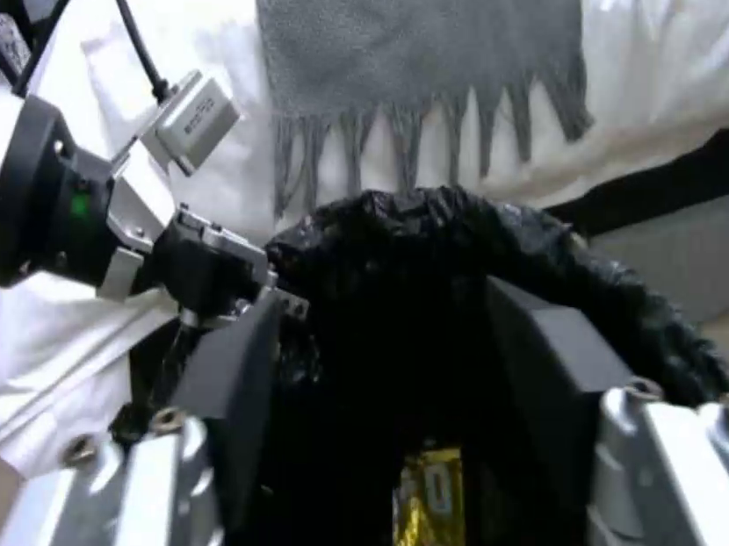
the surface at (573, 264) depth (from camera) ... 20.3 cm.
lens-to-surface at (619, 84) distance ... 62.3 cm.
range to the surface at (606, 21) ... 59.7 cm.
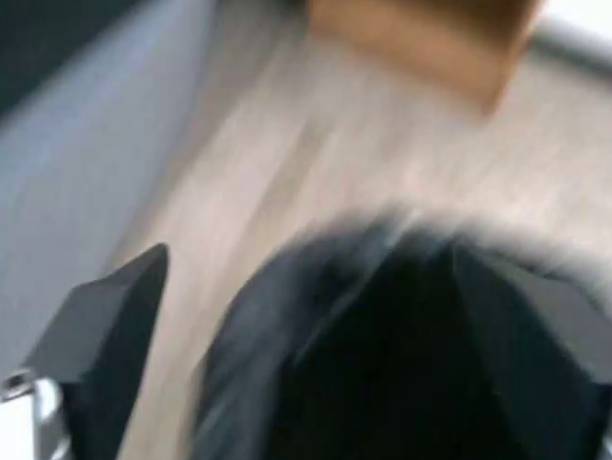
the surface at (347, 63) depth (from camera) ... 97.0 cm.
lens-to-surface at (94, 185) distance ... 47.5 cm.
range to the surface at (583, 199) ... 84.1 cm.
